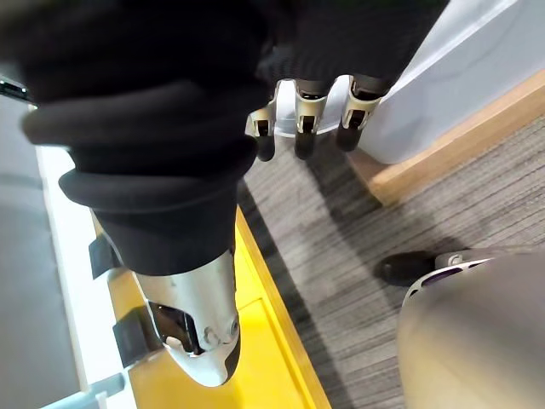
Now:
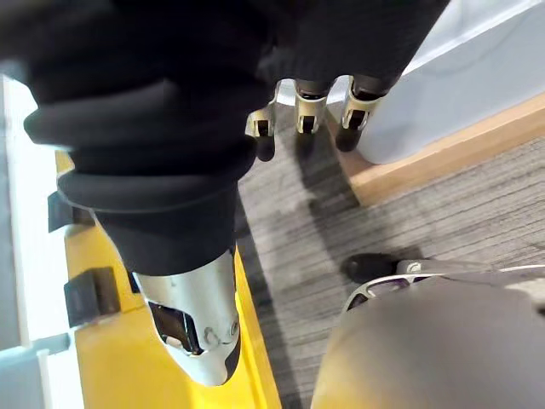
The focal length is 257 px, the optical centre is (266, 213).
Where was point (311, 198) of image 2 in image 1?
[331, 206]
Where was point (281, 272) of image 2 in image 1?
[314, 285]
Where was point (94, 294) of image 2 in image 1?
[141, 332]
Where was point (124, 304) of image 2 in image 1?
hidden
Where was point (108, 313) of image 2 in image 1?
[156, 349]
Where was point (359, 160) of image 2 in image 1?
[373, 163]
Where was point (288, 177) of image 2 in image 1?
[305, 190]
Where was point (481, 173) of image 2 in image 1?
[504, 152]
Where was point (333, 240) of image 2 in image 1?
[361, 245]
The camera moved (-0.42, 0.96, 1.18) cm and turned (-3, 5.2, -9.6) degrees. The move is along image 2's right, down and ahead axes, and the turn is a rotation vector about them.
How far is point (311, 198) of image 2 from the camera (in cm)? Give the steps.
Same point in image 1: (331, 206)
Lens distortion: small
With the camera's turn undone = (331, 206) rotated by (3, -5.2, 9.6) degrees = (308, 202)
Shift in y = 202 - 198 = 4 px, too small to triangulate
Estimated depth ~ 63.4 cm
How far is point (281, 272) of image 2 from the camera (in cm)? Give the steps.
Same point in image 1: (314, 285)
Lens distortion: small
With the camera's turn undone = (314, 285) rotated by (3, -5.2, 9.6) degrees = (279, 275)
Shift in y = 275 - 272 = 3 px, too small to triangulate
Estimated depth ~ 64.4 cm
